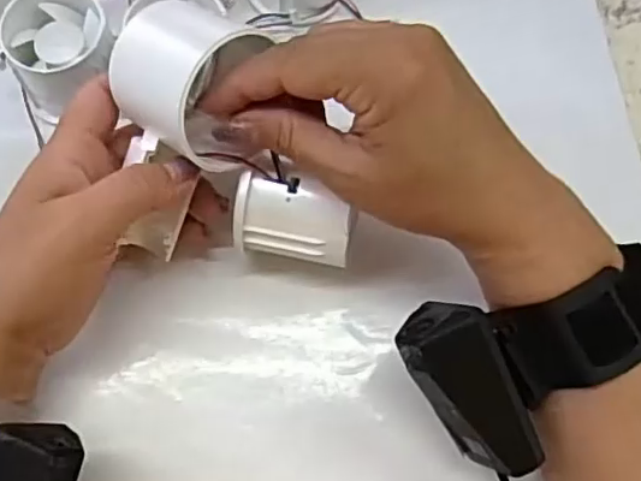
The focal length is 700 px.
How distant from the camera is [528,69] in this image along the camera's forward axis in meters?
0.40

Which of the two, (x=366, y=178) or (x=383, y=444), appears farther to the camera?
(x=383, y=444)

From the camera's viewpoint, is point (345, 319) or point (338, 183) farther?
point (345, 319)

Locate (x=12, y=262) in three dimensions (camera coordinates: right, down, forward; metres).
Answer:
(-0.115, 0.008, 0.256)

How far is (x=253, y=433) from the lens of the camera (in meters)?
0.32

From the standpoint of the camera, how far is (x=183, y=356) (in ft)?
1.09

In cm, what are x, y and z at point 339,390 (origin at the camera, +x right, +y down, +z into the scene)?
(0.9, 7.0, 33.2)

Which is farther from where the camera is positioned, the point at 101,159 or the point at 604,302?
the point at 101,159

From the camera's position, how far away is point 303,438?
0.32 metres

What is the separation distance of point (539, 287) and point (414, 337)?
0.161 ft

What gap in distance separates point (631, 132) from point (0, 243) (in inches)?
12.27

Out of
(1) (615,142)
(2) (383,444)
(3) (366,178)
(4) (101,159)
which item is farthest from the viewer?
(1) (615,142)

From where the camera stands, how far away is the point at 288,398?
1.078 feet

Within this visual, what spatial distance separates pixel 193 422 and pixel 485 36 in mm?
260

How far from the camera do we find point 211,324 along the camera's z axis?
0.34 meters

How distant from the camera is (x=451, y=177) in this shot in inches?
10.07

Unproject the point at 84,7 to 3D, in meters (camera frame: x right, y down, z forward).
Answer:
(-0.120, -0.118, 0.346)

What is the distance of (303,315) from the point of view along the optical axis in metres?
0.34

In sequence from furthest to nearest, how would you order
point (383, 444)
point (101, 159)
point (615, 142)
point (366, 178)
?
point (615, 142), point (383, 444), point (101, 159), point (366, 178)

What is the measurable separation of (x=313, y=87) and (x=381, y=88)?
26mm

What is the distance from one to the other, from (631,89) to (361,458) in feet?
0.78

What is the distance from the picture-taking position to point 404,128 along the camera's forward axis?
0.25m

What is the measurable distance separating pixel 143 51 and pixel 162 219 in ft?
0.25
